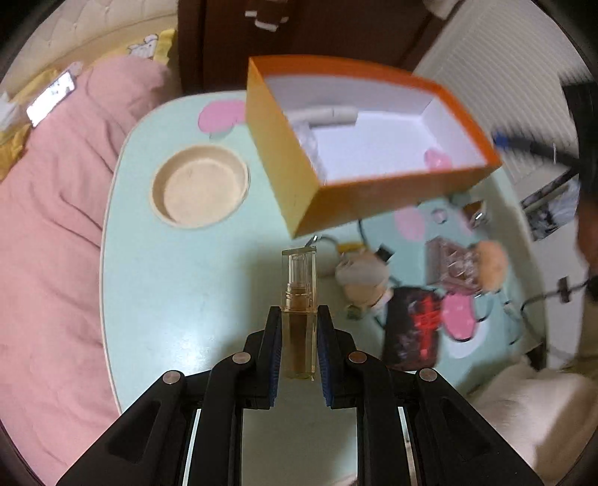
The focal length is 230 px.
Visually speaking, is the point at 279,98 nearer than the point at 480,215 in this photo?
Yes

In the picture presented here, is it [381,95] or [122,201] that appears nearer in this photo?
[122,201]

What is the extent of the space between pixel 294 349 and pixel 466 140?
28.3 centimetres

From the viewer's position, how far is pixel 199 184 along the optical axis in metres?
0.16

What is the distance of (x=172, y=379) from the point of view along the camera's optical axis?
6.0 centimetres

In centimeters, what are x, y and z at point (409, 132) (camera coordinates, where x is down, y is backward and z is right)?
(-15.1, -23.2, 13.8)

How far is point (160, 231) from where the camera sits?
0.455 feet

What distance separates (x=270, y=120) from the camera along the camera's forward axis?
12.9 centimetres

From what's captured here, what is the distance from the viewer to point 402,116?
23.8cm

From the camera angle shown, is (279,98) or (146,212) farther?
(279,98)

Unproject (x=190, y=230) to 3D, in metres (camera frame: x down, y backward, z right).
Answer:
(-0.016, -0.143, -0.073)

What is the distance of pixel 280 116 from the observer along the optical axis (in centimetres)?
11.5

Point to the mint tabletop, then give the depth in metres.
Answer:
(179, 284), 0.132 metres

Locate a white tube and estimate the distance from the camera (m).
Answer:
(325,114), 0.199 m

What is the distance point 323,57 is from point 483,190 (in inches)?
11.17

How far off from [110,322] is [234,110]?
21.0 cm

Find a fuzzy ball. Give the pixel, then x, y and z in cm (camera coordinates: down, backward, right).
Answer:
(490, 267), at (1.5, -17.3, 19.5)

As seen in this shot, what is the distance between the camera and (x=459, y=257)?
0.17 m

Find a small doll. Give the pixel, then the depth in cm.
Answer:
(364,279), 14.1 cm

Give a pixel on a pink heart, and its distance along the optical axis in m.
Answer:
(437, 159), 0.222 m

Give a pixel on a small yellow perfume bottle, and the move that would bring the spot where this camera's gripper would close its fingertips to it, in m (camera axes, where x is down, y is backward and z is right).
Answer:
[299,322], offset (0.000, 0.016, 0.001)

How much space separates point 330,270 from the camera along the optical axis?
0.514 feet

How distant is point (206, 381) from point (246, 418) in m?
0.07
